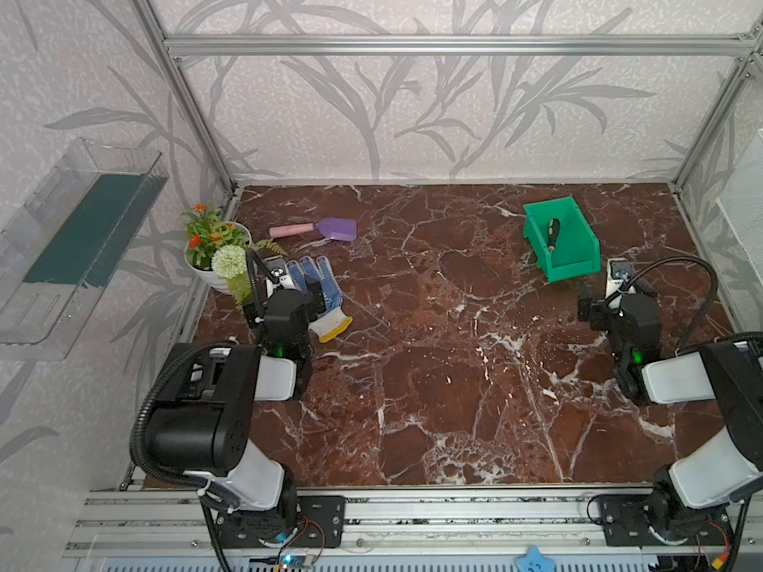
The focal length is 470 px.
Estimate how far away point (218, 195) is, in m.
1.250
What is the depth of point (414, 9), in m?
0.936
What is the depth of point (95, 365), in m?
0.804
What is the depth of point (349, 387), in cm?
89.6
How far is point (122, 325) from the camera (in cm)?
87.3
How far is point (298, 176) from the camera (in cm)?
127.2
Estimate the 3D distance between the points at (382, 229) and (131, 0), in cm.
66.3
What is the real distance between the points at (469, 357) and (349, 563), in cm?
38.6
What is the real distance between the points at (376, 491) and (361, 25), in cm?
86.5
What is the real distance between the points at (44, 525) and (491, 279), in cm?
84.6
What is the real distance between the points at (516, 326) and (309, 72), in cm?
69.8
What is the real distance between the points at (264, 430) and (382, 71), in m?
0.752
